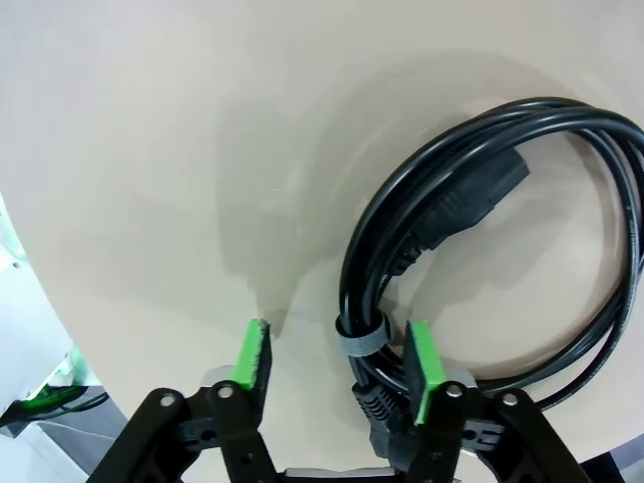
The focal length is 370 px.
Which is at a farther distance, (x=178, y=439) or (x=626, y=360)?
(x=626, y=360)

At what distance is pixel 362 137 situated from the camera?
0.124m

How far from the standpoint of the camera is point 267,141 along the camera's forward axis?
127 millimetres

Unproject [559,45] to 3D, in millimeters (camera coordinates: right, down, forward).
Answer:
(88, -74, 102)

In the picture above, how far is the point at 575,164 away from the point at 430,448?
0.387ft

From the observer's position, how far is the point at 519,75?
109 mm

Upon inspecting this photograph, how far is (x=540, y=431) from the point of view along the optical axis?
82 mm

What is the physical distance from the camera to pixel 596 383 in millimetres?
167

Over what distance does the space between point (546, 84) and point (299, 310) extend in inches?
5.34

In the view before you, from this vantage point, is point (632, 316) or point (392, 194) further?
point (632, 316)

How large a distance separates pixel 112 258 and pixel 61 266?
38 mm

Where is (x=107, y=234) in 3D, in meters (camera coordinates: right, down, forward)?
(-0.097, -0.004, 0.147)

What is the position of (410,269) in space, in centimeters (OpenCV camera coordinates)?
(3.5, 1.1, 14.4)

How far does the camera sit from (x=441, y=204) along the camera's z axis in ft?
0.384

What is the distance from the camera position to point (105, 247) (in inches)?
5.92

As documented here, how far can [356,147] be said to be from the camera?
0.414 feet

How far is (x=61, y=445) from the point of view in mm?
1928

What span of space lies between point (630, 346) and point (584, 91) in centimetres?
15.1

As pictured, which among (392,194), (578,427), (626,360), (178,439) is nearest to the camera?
(178,439)

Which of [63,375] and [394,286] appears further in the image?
[63,375]

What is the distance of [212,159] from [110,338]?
0.119 meters

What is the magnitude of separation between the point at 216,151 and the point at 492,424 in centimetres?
13.1

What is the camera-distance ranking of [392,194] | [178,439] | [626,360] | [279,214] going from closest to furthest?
[178,439] < [392,194] < [279,214] < [626,360]
